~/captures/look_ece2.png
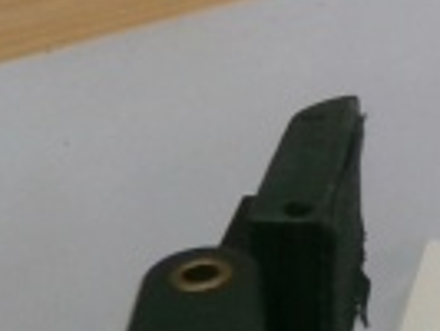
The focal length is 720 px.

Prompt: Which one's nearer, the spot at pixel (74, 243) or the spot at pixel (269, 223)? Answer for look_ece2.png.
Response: The spot at pixel (269, 223).

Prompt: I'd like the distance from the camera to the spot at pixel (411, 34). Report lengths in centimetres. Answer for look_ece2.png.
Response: 32.5 centimeters.

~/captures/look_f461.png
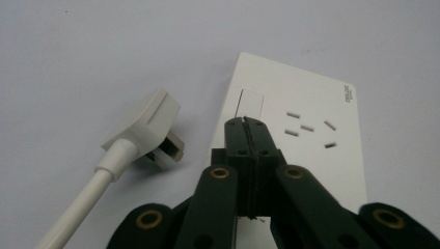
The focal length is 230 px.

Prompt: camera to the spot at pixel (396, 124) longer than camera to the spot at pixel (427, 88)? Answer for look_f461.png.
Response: No.

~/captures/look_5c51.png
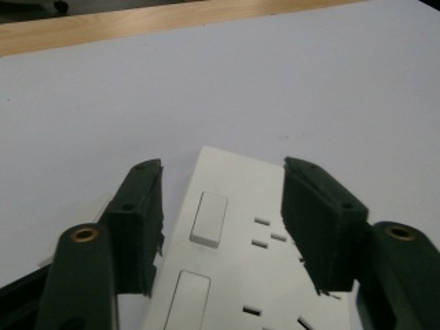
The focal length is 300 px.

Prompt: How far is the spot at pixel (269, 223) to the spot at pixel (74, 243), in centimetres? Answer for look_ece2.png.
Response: 20.3 centimeters.

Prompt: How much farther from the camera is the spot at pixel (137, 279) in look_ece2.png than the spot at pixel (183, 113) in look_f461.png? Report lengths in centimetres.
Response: 10.7 centimeters.

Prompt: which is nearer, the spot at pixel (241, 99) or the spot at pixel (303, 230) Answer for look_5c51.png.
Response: The spot at pixel (303, 230).

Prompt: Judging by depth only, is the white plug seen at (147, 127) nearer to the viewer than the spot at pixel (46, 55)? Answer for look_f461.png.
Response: Yes.

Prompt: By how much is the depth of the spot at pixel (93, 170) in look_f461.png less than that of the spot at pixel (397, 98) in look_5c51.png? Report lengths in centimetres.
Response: 18.3 centimeters.

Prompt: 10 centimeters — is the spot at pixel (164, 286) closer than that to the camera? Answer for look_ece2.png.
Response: Yes.

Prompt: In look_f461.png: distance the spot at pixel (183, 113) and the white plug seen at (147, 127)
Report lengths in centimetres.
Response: 5.1 centimeters.

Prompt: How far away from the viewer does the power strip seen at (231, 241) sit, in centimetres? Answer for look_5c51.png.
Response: 14.3 centimeters.

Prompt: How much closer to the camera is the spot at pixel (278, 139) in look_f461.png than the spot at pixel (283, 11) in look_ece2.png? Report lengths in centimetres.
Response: 22.0 centimeters.

